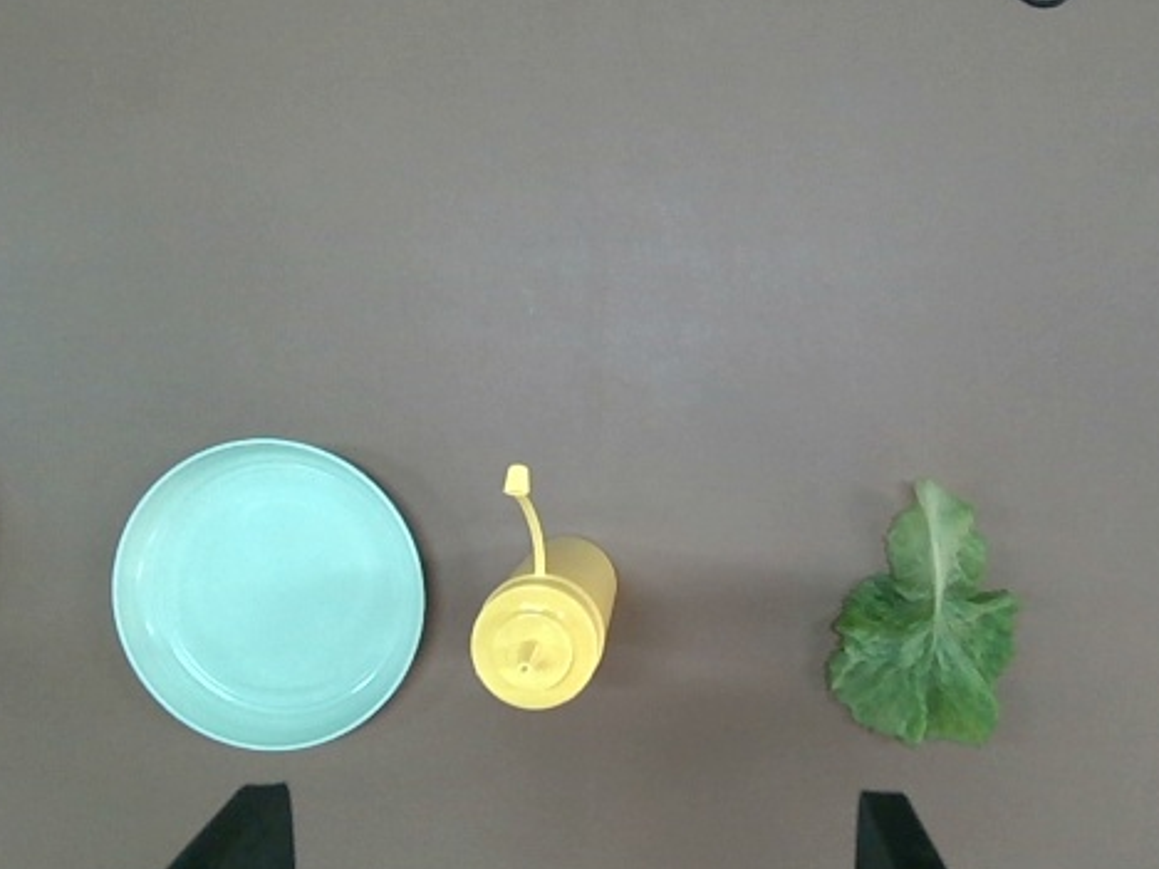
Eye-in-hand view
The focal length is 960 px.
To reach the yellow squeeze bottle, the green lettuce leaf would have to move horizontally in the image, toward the left.
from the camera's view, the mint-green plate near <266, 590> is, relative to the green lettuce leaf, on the left.
